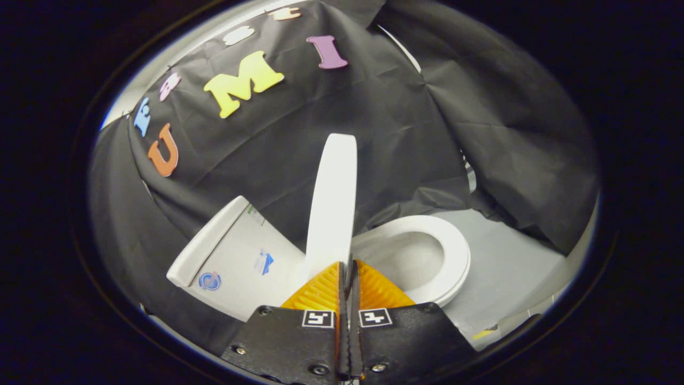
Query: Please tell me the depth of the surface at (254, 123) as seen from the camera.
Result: 72.2 centimeters or so.
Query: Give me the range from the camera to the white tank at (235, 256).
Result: I'd estimate 30.7 centimeters.
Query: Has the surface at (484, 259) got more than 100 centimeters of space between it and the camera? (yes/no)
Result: No
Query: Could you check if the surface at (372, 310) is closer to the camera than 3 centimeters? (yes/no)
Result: No
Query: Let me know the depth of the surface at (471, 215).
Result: Approximately 86.4 centimeters.
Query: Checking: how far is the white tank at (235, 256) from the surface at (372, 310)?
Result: Close to 37.2 centimeters.
